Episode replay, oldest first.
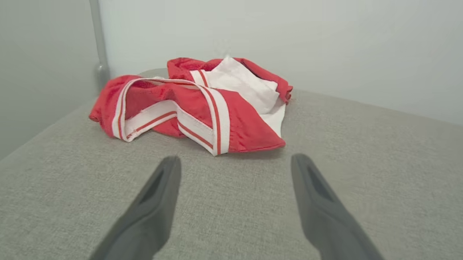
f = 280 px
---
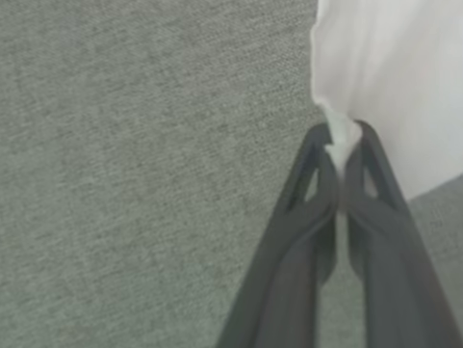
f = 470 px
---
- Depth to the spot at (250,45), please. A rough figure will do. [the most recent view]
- Approx. 0.14 meters.
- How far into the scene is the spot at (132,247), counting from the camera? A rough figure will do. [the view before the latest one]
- Approx. 0.07 meters.
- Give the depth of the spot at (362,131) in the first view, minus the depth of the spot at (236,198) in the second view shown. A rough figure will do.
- 0.23 meters.
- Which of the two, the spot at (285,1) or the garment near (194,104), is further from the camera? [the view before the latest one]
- The spot at (285,1).
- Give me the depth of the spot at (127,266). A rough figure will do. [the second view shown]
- Approx. 0.15 meters.
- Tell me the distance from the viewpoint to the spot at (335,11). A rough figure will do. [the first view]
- Approx. 0.59 meters.
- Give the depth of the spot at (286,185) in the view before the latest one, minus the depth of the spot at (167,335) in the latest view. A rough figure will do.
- 0.11 meters.
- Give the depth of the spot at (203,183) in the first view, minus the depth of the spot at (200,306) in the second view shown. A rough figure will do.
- 0.12 meters.
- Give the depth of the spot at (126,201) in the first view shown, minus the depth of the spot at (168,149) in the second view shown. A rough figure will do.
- 0.09 meters.
